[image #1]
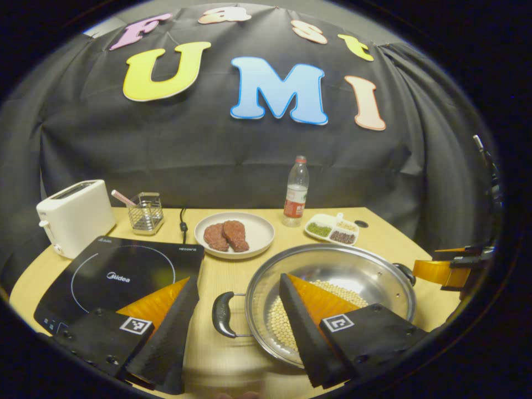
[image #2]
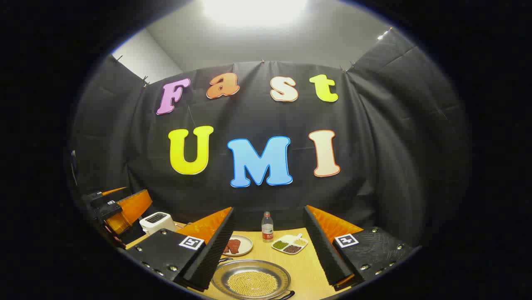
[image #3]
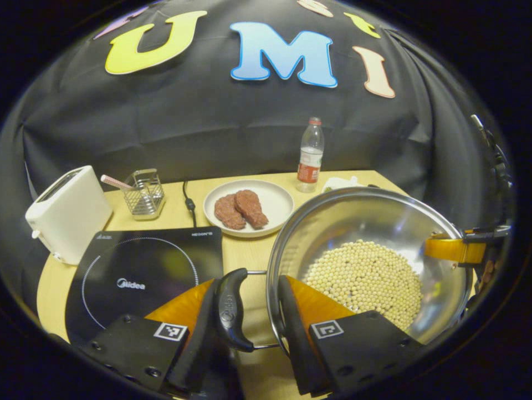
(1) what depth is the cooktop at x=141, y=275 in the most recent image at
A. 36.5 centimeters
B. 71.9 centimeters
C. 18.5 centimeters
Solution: C
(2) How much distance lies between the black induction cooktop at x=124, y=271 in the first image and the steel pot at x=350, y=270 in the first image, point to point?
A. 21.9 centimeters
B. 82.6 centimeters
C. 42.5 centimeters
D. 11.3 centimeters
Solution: C
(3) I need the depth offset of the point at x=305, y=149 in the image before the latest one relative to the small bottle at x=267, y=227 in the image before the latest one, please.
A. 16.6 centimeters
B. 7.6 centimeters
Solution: A
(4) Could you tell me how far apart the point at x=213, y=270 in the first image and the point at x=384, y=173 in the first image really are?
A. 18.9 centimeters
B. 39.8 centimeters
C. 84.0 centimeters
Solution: C
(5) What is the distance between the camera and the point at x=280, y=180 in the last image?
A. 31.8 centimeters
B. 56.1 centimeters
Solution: B
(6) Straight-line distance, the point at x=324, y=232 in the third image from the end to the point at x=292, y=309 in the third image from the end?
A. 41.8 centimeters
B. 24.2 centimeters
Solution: A
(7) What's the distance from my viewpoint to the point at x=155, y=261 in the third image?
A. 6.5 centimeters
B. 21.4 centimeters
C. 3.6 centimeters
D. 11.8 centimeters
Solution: B
